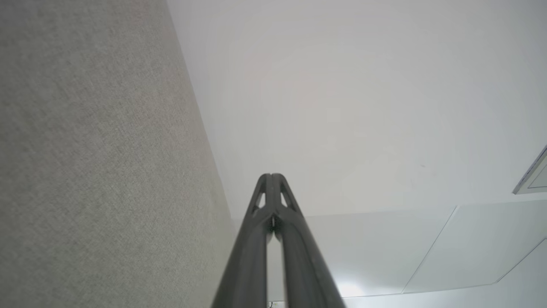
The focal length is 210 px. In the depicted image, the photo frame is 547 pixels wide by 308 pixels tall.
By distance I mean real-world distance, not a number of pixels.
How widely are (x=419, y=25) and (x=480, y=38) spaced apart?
0.147 metres

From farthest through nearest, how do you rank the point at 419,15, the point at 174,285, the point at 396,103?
the point at 396,103 → the point at 419,15 → the point at 174,285

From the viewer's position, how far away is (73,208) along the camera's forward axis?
14.0cm

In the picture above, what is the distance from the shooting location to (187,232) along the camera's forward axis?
29.0cm

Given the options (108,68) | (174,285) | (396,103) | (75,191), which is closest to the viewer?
(75,191)

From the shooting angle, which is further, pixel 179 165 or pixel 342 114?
pixel 342 114

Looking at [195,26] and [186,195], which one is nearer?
[186,195]

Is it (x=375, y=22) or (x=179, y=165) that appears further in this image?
(x=375, y=22)

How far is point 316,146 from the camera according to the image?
1.945 feet

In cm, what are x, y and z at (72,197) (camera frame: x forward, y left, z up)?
(14.0, 13.7, -3.5)

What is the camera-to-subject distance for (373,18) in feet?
1.384

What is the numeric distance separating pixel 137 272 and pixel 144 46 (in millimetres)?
237

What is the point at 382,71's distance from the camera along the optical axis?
47.6 centimetres

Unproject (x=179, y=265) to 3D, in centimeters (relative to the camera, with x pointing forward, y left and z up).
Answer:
(26.4, 11.7, -15.1)

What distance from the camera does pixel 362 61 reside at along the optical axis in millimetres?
468

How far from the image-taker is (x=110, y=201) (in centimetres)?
17.0

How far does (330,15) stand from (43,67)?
1.516ft

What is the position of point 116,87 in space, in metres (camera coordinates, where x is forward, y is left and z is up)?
(0.185, 0.138, 0.054)

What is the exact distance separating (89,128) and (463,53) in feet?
2.163

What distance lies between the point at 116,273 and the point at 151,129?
0.139 meters

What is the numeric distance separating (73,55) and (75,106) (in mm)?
37

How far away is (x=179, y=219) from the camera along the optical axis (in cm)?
27.2

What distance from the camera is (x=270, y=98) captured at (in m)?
0.524
